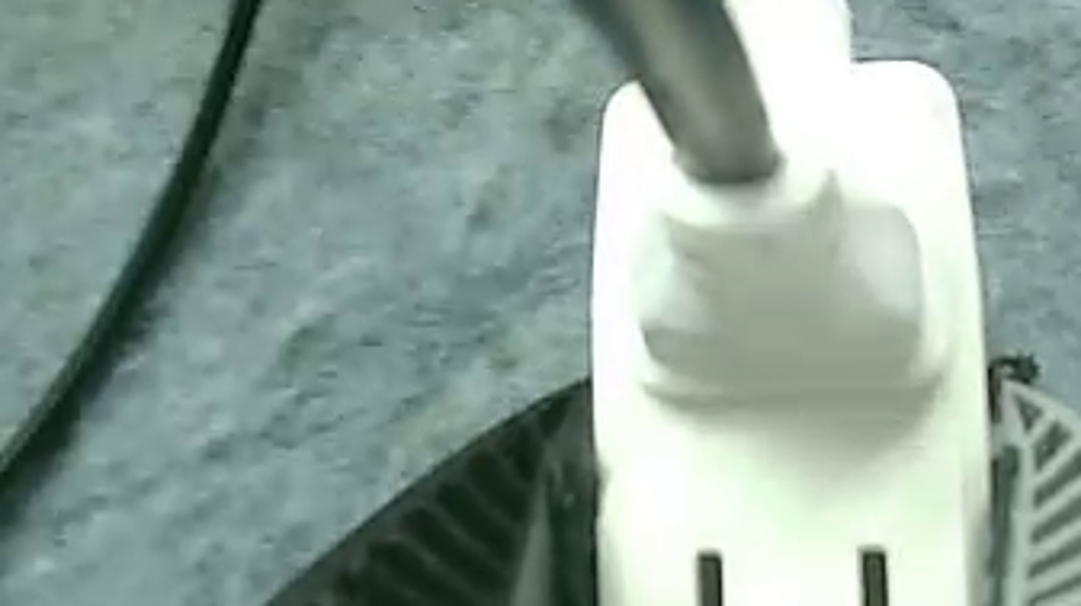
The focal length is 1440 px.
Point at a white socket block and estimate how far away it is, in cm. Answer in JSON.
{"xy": [784, 328], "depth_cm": 9.9}
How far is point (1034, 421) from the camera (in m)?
0.117
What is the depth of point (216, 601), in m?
0.177
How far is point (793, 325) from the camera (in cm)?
9.9
